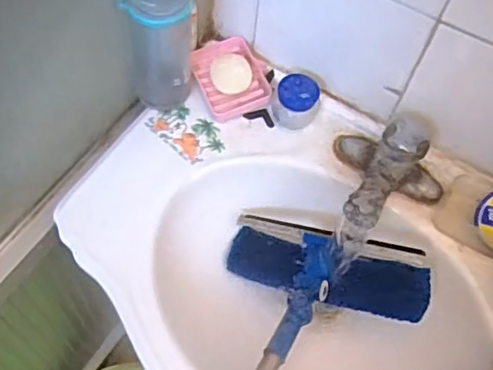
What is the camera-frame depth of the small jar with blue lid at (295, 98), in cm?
69.1
